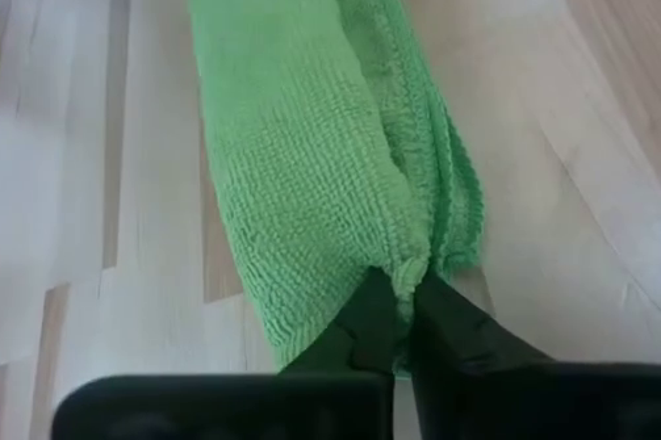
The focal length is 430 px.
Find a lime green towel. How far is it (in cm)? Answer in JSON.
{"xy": [350, 195], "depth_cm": 10.8}
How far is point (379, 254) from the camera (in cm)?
10.0
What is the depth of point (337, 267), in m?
0.104
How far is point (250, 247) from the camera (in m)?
0.117
